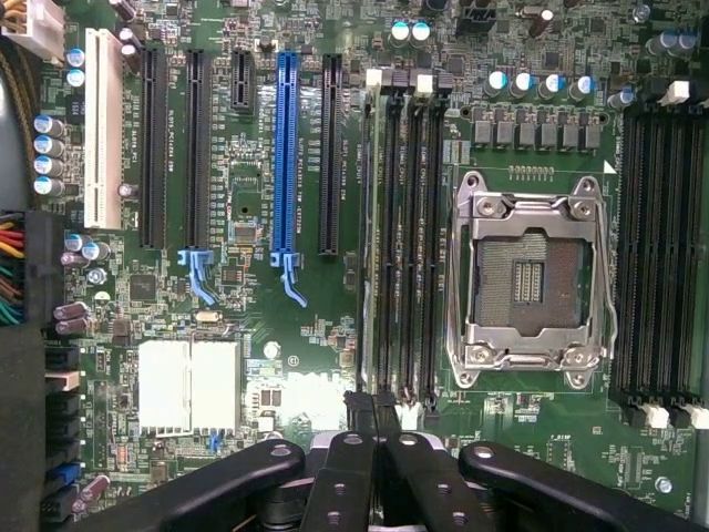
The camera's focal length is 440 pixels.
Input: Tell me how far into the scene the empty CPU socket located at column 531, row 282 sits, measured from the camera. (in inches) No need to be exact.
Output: 8
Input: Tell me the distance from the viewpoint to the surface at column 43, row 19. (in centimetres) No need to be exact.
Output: 18
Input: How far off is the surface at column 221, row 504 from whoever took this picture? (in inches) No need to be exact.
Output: 3
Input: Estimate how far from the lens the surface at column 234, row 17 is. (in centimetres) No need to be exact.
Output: 20
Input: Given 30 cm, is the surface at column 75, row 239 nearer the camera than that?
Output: Yes.
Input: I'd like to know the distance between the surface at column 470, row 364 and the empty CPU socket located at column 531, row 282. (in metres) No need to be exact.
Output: 0.05
